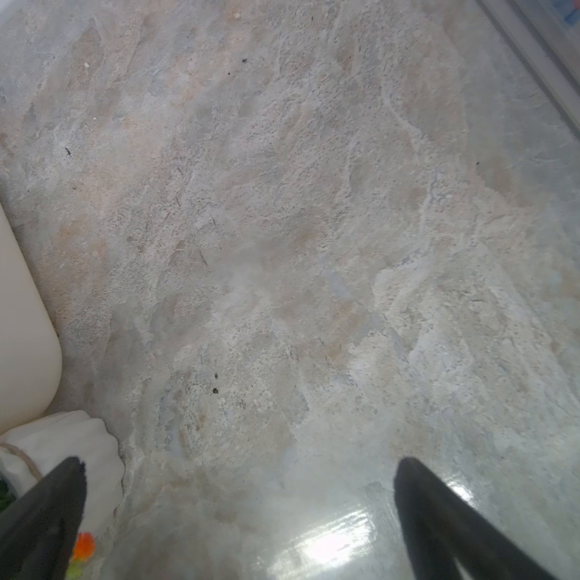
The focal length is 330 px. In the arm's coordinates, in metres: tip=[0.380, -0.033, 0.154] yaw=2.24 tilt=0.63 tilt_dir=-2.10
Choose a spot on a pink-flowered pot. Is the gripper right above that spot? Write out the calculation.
Pink-flowered pot: pixel (81, 436)
Where the gripper would land: (300, 390)
Offset right in the picture ~ -0.161 m
Offset up in the picture ~ -0.034 m
Picture right, in the arm's axes = (cos(yaw), sin(yaw)) = (cos(2.24), sin(2.24)) = (-0.620, 0.784)
Picture up, in the arm's axes = (-sin(yaw), cos(yaw)) = (-0.784, -0.620)
Move = offset right * picture right + offset up * picture up = -0.161 * (-0.620, 0.784) + (-0.034) * (-0.784, -0.620) = (0.126, -0.105) m
New position = tip + move = (0.380, -0.033) + (0.126, -0.105) = (0.506, -0.138) m
Length of the move = sqrt(0.126**2 + (-0.105)**2) = 0.164 m
Lined up (within 0.02 m)? 0.164 >= 0.02, so no
